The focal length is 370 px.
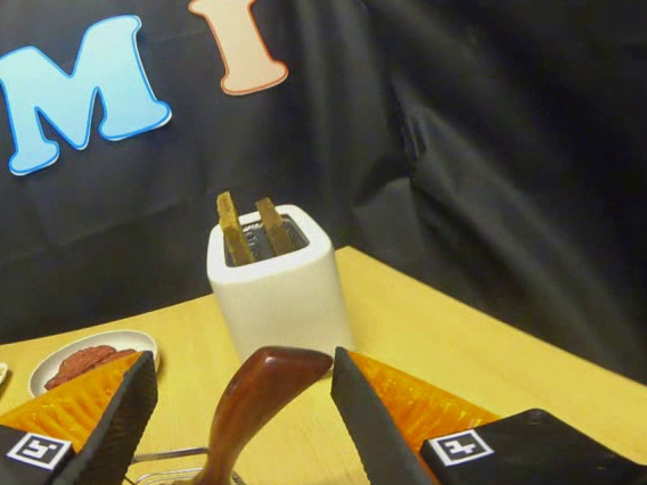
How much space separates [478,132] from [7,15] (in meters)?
1.013

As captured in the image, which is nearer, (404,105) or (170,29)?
(170,29)

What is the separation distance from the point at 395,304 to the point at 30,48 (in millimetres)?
824

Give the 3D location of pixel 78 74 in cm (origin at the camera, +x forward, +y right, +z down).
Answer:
(49.6, -44.5, -35.4)

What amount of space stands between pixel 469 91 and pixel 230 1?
1.795 ft

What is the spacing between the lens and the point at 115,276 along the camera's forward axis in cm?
60.8

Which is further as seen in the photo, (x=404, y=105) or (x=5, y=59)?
(x=404, y=105)

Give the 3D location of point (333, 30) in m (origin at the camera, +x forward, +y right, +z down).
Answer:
(0.685, 0.047, -0.526)

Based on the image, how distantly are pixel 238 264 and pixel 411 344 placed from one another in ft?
0.706

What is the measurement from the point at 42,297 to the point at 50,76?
495 mm

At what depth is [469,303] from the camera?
2.508ft

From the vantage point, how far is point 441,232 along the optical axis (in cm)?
78.1

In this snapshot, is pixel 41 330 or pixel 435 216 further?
pixel 435 216

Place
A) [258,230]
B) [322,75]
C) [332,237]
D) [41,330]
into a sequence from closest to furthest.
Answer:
[258,230]
[41,330]
[322,75]
[332,237]

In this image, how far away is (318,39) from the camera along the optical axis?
68.1 cm

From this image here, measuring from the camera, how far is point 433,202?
77.0 cm

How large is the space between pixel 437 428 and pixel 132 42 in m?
0.775

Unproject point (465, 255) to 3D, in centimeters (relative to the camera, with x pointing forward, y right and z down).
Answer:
(75.7, 31.2, 3.8)

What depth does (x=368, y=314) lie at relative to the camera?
18.23 inches

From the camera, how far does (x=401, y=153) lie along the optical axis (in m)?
0.779

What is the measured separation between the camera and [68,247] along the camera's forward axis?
555 millimetres

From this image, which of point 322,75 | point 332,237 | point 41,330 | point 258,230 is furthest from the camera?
point 332,237

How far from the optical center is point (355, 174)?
772mm
